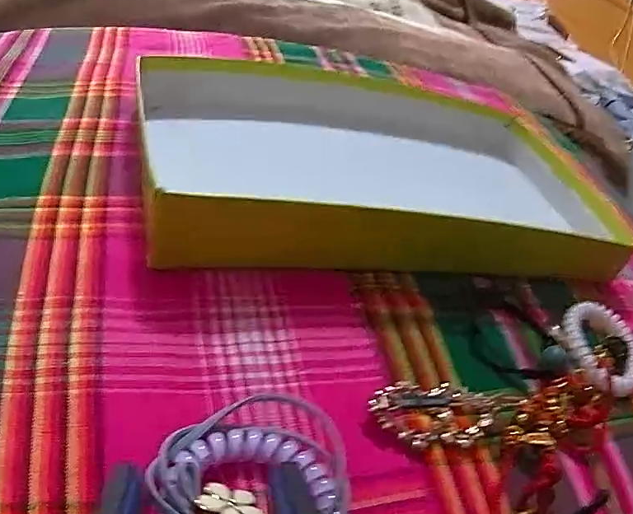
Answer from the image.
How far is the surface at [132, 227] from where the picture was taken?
roughly 7.6 in
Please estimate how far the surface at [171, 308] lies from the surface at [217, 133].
roughly 5.3 in
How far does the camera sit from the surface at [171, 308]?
roughly 6.6 in
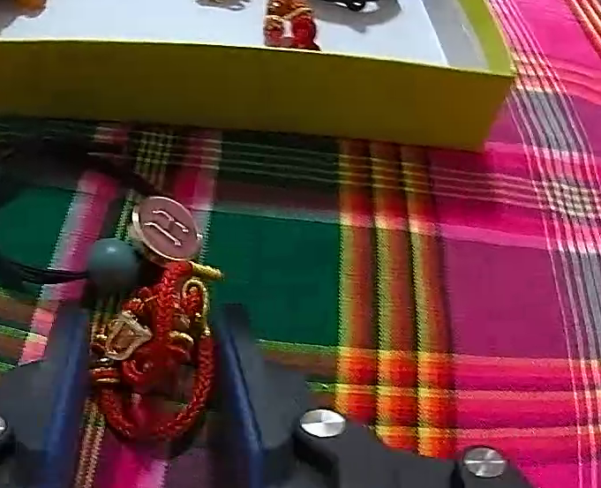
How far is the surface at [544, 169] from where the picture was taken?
roughly 7.1 in
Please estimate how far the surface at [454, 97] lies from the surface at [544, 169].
roughly 2.0 in
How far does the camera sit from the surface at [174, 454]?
roughly 4.4 in
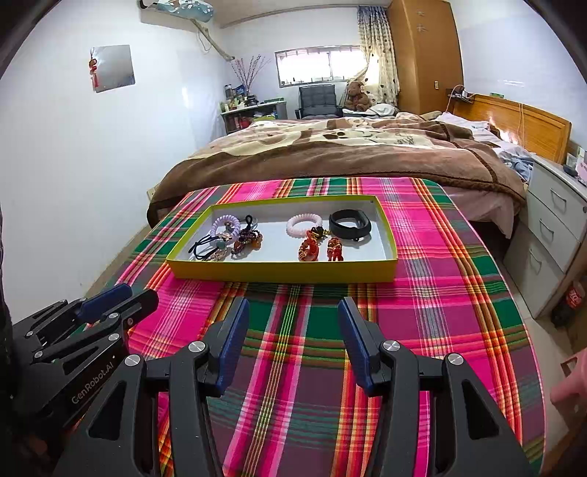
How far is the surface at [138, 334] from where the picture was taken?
roughly 8.2 in
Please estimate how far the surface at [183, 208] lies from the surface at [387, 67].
roughly 114.5 in
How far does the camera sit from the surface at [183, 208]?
roughly 17.9 in
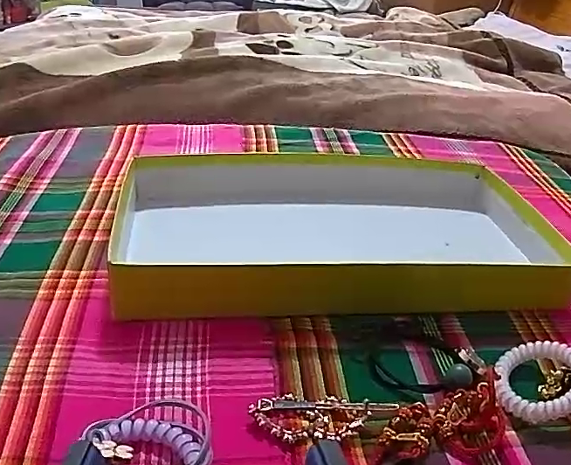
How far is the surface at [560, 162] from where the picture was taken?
roughly 35.4 in
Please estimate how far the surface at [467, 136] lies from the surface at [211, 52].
roughly 21.7 in
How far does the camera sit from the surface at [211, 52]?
roughly 43.0 in
